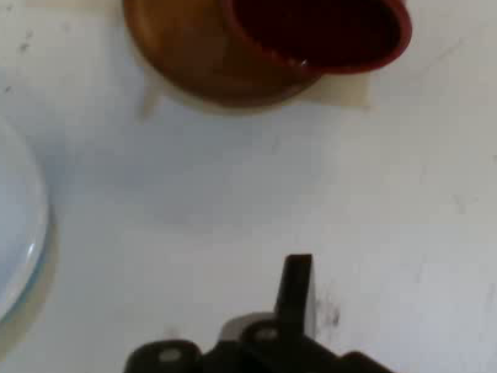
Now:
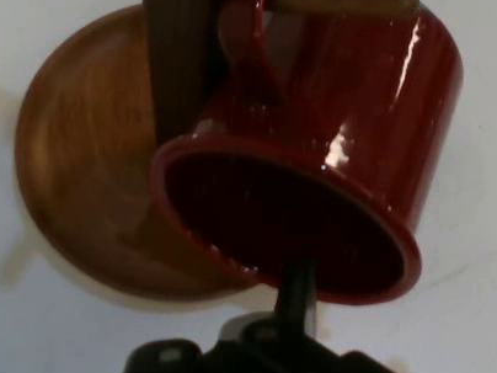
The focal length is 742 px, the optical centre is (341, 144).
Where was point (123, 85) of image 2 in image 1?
out of view
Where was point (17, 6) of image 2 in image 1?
out of view
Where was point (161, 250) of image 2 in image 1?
[242, 71]
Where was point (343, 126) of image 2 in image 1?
out of view
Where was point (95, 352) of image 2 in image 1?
[217, 146]
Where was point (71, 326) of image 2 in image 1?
[197, 134]
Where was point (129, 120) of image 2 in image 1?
out of view
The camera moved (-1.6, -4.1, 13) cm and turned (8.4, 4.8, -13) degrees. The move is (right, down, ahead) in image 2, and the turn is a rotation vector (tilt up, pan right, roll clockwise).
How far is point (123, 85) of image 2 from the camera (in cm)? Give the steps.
Match in image 1: out of view, so can't triangulate
Estimated depth ≈ 34.9 cm
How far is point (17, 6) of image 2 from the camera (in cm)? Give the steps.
Match in image 1: out of view, so can't triangulate
Estimated depth ≈ 38.0 cm
